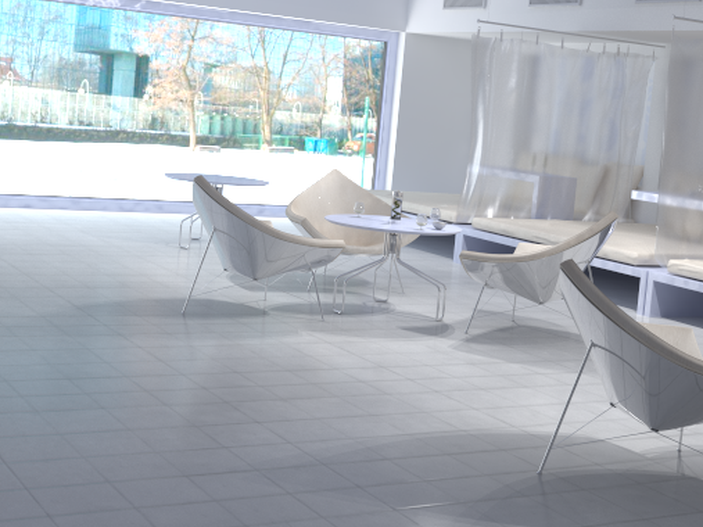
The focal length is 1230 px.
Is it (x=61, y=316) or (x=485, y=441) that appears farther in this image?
(x=61, y=316)

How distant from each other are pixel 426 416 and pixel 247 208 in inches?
295

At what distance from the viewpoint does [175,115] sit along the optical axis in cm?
1348

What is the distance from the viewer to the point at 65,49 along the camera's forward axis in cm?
1277

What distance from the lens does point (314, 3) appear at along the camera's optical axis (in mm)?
12112

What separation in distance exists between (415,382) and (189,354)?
1057 millimetres

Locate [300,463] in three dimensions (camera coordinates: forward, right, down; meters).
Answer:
(4.21, -0.17, 0.67)

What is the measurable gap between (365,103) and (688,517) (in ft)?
36.1

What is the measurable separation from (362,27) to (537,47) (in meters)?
2.85

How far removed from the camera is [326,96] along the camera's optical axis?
14341mm

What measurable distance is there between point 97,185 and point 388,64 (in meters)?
3.36

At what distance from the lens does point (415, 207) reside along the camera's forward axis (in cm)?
1062

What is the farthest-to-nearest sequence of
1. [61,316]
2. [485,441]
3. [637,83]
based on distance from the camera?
[637,83] → [61,316] → [485,441]

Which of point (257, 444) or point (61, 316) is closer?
point (257, 444)

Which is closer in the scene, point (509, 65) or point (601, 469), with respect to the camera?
point (601, 469)

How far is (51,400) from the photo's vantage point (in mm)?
4753

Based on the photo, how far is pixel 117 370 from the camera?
17.4 ft

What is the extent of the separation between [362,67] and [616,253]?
6.77 metres

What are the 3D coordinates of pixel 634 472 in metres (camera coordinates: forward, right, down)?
(4.45, 1.02, 0.75)

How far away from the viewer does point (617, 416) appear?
5266 millimetres

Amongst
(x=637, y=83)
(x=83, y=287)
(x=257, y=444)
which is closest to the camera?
(x=257, y=444)

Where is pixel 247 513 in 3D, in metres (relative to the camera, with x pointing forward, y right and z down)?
(3.68, -0.30, 0.73)

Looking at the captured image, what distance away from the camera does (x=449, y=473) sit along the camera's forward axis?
4.25m
